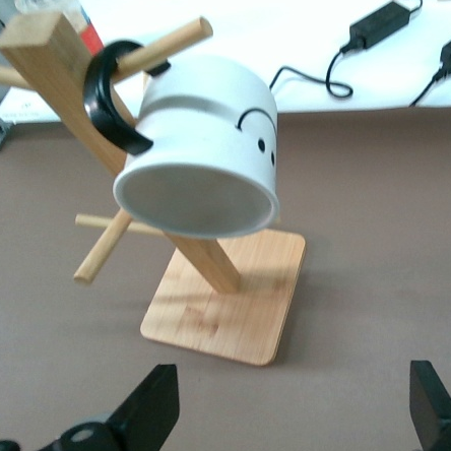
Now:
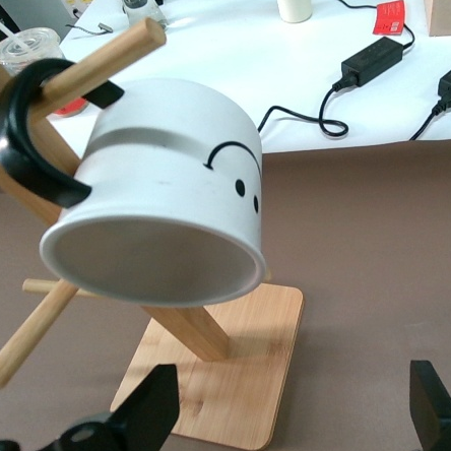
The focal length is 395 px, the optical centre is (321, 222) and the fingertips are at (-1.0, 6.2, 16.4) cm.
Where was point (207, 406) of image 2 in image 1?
[222, 329]
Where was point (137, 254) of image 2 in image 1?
[179, 194]
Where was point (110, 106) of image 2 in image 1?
[159, 75]
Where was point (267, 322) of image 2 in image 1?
[273, 263]
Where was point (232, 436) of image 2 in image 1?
[242, 353]
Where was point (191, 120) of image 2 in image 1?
[225, 90]
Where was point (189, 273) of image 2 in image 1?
[217, 211]
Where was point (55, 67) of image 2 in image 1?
[126, 47]
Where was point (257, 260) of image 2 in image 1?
[273, 202]
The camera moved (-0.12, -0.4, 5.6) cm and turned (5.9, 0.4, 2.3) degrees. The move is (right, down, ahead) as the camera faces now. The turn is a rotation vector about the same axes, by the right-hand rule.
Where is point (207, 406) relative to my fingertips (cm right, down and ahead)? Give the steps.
In image 1: (222, 329)
Lens distortion: small
With the camera's turn undone = (222, 329) rotated by (-5.9, -0.4, -2.3) degrees = (221, 378)
Parallax in y = 378 − 406 = -28 px
Pixels from centre = 378 − 222 = 156 px
Depth = (focal length × move down − pixels from centre × move ahead) / parallax = (395 × (-0.4) − 156 × 5.6) / (-28) = (-158 − 873.6) / (-28) = -1031.6 / (-28) = 36.8 cm
Right of the camera ≈ -10.7 cm
Down from the camera ≈ 17.3 cm
Offset = (right, down, depth) − fingertips = (-10.7, 17.3, 36.8) − (-1.0, 6.2, 16.4) = (-9.7, 11.1, 20.4) cm
Between the fingers? no
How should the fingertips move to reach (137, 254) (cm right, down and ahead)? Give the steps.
In image 1: (179, 194)
Lens distortion: small
With the camera's turn undone = (179, 194) rotated by (-5.9, -0.4, -2.3) degrees = (176, 240)
Parallax in x = 176 − 137 = 39 px
Pixels from centre = 176 − 321 = -145 px
Depth = (focal length × move right − pixels from centre × move ahead) / parallax = (395 × (-0.12) − (-145) × 5.6) / 39 = (-47.4 − (-812)) / 39 = 764.6 / 39 = 19.6 cm
Right of the camera = (x − centre x) × depth / focal length = (137 − 321) × 19.6 / 395 = -9.1 cm
Down from the camera = (y − centre y) × depth / focal length = (254 − 222) × 19.6 / 395 = 1.6 cm
Offset = (right, down, depth) − fingertips = (-9.1, 1.6, 19.6) − (-1.0, 6.2, 16.4) = (-8.1, -4.6, 3.2) cm
Between the fingers? no
